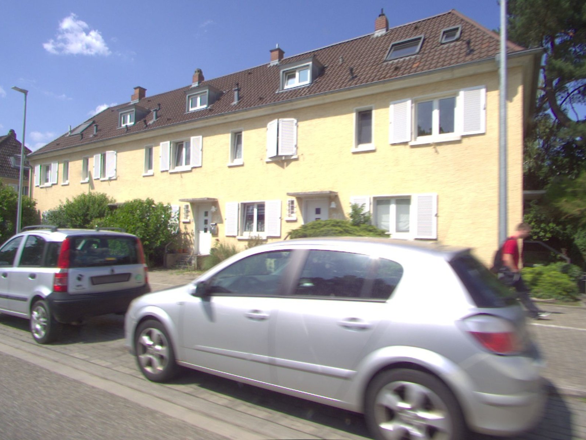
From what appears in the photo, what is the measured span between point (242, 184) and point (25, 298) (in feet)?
32.7

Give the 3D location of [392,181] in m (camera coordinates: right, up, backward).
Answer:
(3.19, 1.18, -11.43)

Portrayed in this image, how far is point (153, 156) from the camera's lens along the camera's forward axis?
17.8 m

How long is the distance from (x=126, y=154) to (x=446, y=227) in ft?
52.6

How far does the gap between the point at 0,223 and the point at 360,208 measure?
21.1m

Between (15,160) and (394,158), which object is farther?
(15,160)

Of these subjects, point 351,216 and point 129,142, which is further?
point 129,142

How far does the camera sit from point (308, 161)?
518 inches

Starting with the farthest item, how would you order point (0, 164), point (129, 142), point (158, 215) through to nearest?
point (0, 164) → point (129, 142) → point (158, 215)

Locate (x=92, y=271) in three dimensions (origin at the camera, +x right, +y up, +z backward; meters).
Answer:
(-2.86, -0.71, -5.21)

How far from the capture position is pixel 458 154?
1044 cm

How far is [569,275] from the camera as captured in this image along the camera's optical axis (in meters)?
8.72

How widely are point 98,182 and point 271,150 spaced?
11.8m

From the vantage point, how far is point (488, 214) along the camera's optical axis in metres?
9.94

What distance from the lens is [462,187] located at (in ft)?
34.0

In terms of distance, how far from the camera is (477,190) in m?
10.1

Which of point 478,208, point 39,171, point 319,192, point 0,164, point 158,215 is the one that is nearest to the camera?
point 478,208

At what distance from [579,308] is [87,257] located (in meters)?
8.94

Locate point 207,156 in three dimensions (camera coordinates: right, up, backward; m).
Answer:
(-3.74, 2.67, -15.91)

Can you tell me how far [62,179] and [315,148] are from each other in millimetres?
17528

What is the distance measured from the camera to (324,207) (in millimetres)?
12925

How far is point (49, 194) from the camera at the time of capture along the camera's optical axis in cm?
2314
